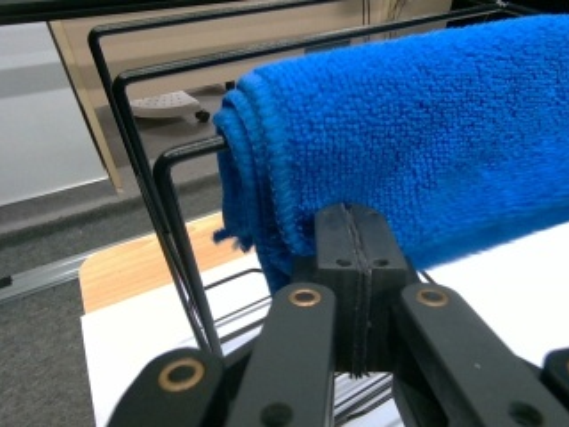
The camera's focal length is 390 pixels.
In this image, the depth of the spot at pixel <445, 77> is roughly 99 millimetres.
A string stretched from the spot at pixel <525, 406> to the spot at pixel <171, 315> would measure 346 millimetres.
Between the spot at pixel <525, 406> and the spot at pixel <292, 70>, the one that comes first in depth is the spot at pixel <525, 406>.
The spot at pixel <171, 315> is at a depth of 357 millimetres.
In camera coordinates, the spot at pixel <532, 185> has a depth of 110 millimetres.
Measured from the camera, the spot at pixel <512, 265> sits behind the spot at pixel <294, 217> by 306 millimetres.
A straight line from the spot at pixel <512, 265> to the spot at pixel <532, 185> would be 348 millimetres long.
